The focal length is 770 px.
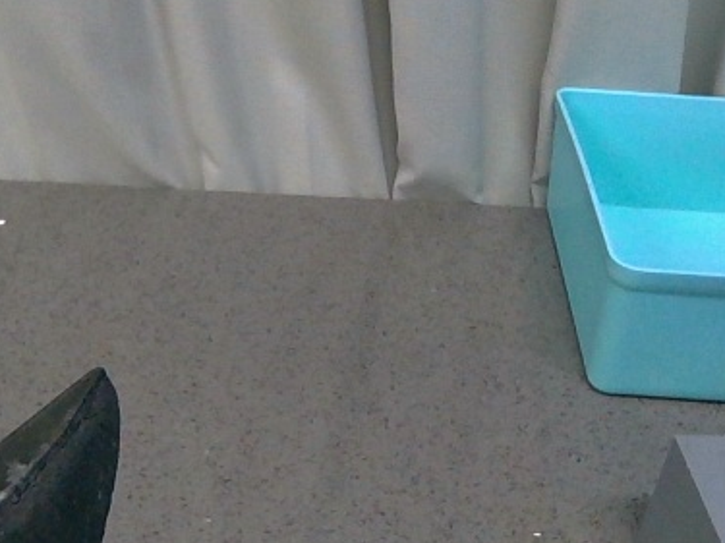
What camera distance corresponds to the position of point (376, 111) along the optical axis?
2.027ft

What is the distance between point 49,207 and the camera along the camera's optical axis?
2.088 feet

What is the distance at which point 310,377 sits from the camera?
0.483m

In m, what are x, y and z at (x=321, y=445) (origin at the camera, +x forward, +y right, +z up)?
(0.438, -0.023, -0.098)

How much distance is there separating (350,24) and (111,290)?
0.858 ft

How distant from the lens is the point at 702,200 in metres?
0.648

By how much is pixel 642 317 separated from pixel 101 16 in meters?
0.448

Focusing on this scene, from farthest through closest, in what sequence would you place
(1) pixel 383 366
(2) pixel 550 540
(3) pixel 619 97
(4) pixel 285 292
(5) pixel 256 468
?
(3) pixel 619 97 → (4) pixel 285 292 → (1) pixel 383 366 → (5) pixel 256 468 → (2) pixel 550 540

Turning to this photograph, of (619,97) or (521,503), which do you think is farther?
(619,97)

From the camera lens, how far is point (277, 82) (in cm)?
61.5

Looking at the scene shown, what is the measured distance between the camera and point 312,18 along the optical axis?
0.572 metres

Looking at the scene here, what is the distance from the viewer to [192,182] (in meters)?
0.666

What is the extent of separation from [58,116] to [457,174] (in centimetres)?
33.3

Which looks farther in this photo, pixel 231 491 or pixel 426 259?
pixel 426 259

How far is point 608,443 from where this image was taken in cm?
44.6

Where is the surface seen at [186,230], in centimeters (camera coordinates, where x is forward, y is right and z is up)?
(61.4, -14.0, 3.3)

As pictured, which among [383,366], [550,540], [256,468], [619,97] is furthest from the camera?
[619,97]

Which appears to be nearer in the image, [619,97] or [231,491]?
[231,491]

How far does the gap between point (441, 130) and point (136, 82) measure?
0.820ft

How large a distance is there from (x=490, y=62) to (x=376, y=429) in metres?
0.308

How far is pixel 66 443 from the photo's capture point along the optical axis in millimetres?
83

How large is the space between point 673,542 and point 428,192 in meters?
0.364

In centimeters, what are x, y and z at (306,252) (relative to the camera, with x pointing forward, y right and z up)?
(59.6, -4.3, 1.5)
